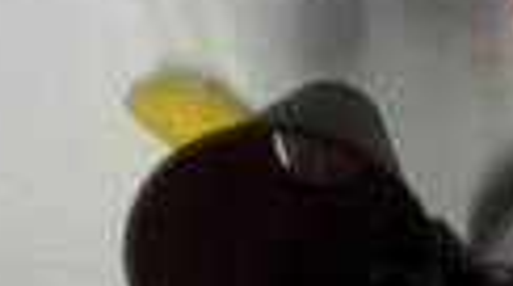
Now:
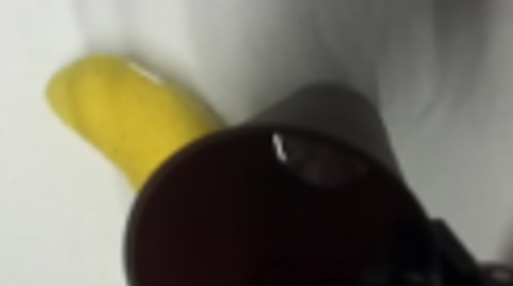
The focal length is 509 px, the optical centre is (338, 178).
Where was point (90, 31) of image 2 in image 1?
[162, 51]
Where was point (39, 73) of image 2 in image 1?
[122, 84]
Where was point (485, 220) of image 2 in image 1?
[457, 180]
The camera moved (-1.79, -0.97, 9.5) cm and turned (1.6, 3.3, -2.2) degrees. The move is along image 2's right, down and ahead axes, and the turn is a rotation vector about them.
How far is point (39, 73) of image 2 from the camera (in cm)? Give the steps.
In image 1: (122, 84)
Lens distortion: small
With the camera's turn undone = (122, 84) rotated by (-1.6, -3.3, 2.2) degrees = (91, 87)
Parallax in x = 91 − 39 = 52 px
Pixels from centre = 91 − 338 = -247 px
Depth = (focal length × move right − pixels from centre × move ahead) / parallax = (509 × (-1.79) − (-247) × 9.5) / 52 = (-911.11 − (-2346.5)) / 52 = 1435.39 / 52 = 27.6 cm
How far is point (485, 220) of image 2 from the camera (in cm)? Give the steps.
In image 1: (457, 180)
Lens distortion: small
With the camera's turn undone = (457, 180) rotated by (-1.6, -3.3, 2.2) degrees = (426, 198)
Parallax in x = 426 − 485 = -59 px
Pixels from centre = 426 − 338 = 88 px
Depth = (focal length × move right − pixels from centre × move ahead) / parallax = (509 × (-1.79) − 88 × 9.5) / (-59) = (-911.11 − 836) / (-59) = -1747.11 / (-59) = 29.6 cm
